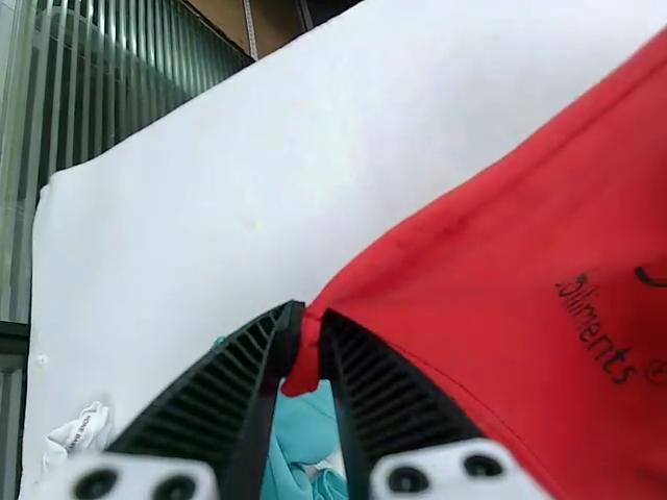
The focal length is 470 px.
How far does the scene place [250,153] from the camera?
43.3 centimetres

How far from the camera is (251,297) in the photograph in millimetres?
385

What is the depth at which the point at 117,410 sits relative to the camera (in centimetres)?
41.5

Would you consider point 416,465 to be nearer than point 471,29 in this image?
Yes

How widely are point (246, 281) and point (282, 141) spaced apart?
129mm

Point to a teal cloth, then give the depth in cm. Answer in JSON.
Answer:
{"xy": [301, 438], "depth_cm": 29.8}

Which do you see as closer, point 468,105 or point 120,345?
point 468,105

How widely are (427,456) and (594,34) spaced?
34.7cm

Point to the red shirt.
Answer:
[521, 280]

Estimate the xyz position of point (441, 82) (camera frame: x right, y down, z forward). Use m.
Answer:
(0.083, -0.129, 0.364)

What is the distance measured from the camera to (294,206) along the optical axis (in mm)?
393

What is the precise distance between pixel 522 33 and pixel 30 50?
76.6 centimetres

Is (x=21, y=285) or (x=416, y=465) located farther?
(x=21, y=285)

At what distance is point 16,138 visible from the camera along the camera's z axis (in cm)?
67.0

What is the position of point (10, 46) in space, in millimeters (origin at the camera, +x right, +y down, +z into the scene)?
(-500, -317, 726)

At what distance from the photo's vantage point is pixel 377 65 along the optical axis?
396 mm

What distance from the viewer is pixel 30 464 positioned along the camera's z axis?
1.454 feet

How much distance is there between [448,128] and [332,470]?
254mm

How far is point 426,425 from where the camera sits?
86 mm
